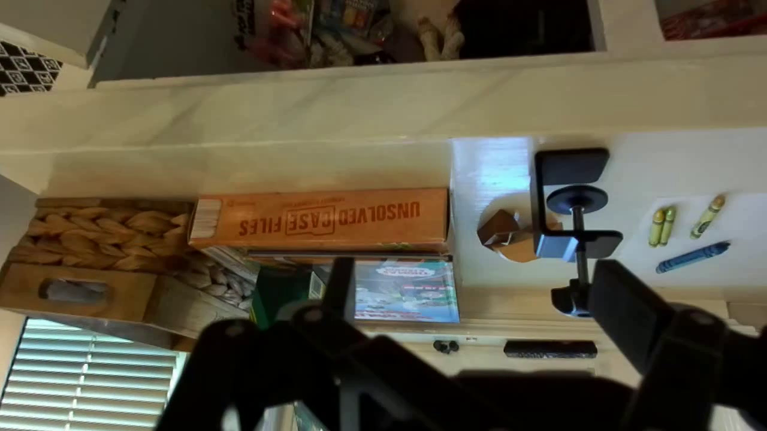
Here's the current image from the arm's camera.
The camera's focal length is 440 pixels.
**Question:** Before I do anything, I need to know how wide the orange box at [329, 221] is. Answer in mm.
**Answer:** 55 mm

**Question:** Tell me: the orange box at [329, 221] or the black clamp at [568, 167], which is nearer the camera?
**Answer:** The black clamp

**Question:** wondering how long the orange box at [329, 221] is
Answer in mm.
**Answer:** 247 mm

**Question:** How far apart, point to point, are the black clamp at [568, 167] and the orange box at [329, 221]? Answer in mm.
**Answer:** 207 mm

